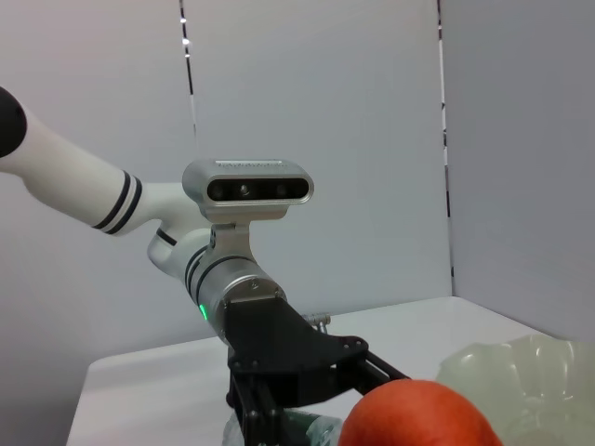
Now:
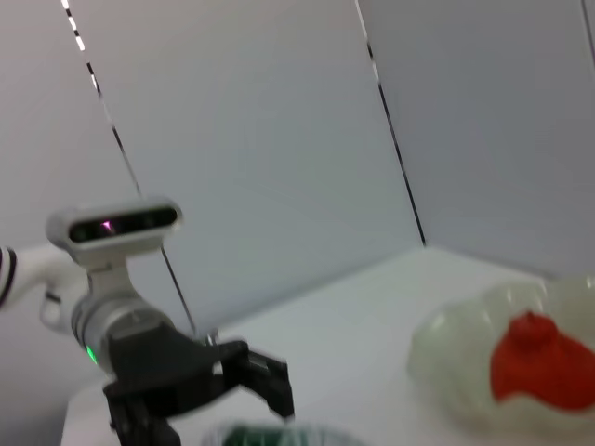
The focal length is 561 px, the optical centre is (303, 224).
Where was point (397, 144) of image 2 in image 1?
[449, 195]
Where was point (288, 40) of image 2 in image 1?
[372, 76]
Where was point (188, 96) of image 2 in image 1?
[269, 105]
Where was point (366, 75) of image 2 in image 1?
[435, 125]
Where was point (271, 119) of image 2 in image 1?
[339, 143]
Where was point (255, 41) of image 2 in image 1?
[341, 70]
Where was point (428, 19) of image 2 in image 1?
[509, 85]
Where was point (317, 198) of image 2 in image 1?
[362, 227]
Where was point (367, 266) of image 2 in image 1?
[395, 302]
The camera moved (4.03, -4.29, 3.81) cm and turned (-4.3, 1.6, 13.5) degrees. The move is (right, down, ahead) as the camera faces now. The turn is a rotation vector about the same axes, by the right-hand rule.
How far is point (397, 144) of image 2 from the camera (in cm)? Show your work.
In image 1: (449, 195)
Lens distortion: small
Corrected for the turn = (449, 195) rotated by (4.3, -1.6, -13.5) degrees = (418, 122)
Parallax in y = 122 - 144 = -22 px
Pixels from centre = 122 - 224 = -102 px
Depth = (focal length × move down - pixels from centre × move ahead) / parallax = (561 × (-4.29) - (-102) × 3.81) / (-22) = (-2406.69 - (-388.62)) / (-22) = -2018.07 / (-22) = 91.7 cm
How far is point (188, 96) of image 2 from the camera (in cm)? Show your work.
In image 1: (269, 105)
Lens distortion: small
Corrected for the turn = (269, 105) rotated by (4.3, -1.6, -13.5) degrees = (220, 74)
Parallax in x = 220 - 188 = 32 px
Pixels from centre = 220 - 303 = -83 px
Depth = (focal length × move right - pixels from centre × move ahead) / parallax = (561 × 4.03 - (-83) × 3.81) / 32 = (2260.83 - (-316.23)) / 32 = 2577.06 / 32 = 80.5 cm
